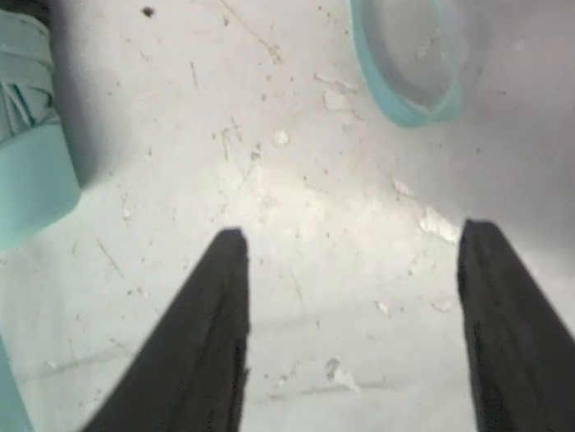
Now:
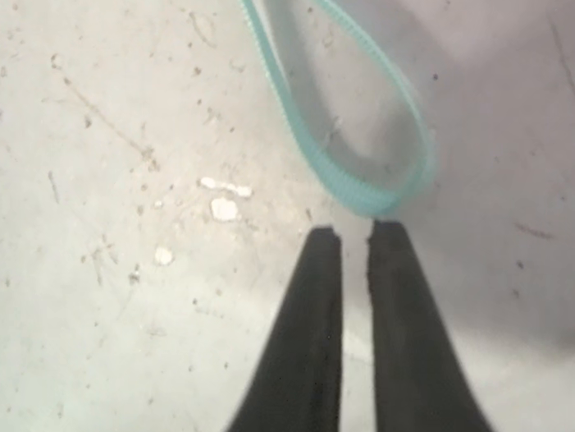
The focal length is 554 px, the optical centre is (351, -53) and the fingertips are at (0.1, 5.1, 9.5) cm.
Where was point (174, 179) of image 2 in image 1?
[294, 72]
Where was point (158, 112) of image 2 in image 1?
[285, 15]
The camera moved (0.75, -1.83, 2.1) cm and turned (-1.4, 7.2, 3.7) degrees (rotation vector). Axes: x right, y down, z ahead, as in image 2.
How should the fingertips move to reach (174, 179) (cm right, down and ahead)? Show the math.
Match in image 1: (294, 72)
Lens distortion: small
With the camera's turn undone = (294, 72) rotated by (1.4, -7.2, -3.7) degrees = (231, 66)
Parallax in y = 66 - 179 = -113 px
Pixels from centre = 66 - (-53) = 119 px
Depth = (focal length · move down - pixels from centre · move ahead) / parallax = (554 · (-1.83) - 119 · 2.1) / (-113) = (-1013.82 - 249.9) / (-113) = -1263.72 / (-113) = 11.2 cm
Right of the camera ≈ -3.6 cm
Down from the camera ≈ 4.4 cm
Offset = (right, down, depth) - fingertips = (-3.6, 4.4, 11.2) - (0.1, 5.1, 9.5) = (-3.7, -0.7, 1.7) cm
If I closed now, would that point be between the fingertips? no
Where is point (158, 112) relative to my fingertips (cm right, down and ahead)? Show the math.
Match in image 1: (285, 15)
Lens distortion: small
With the camera's turn undone = (285, 15) rotated by (1.4, -7.2, -3.7) degrees = (218, 9)
Parallax in y = 9 - 112 = -103 px
Pixels from centre = 9 - (-53) = 62 px
Depth = (focal length · move down - pixels from centre · move ahead) / parallax = (554 · (-1.83) - 62 · 2.1) / (-103) = (-1013.82 - 130.2) / (-103) = -1144.02 / (-103) = 11.1 cm
Right of the camera ≈ -3.9 cm
Down from the camera ≈ 3.1 cm
Offset = (right, down, depth) - fingertips = (-3.9, 3.1, 11.1) - (0.1, 5.1, 9.5) = (-4.0, -2.0, 1.6) cm
If I closed now, would that point be between the fingertips? no
